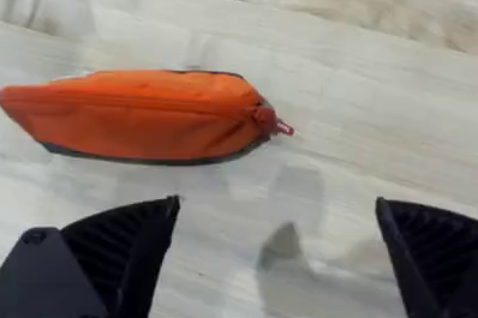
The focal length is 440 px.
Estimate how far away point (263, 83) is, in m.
0.434
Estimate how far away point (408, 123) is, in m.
0.408
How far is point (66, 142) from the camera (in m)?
0.402
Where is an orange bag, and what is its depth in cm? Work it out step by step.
Position in the image: (149, 115)
Edge pixels: (11, 117), (275, 117)
Size in the image = 275 - 11 = 264 px
True size ~ 23.0 cm
Depth = focal length * true size / size in the image = 440 * 23.0 / 264 = 38.3 cm
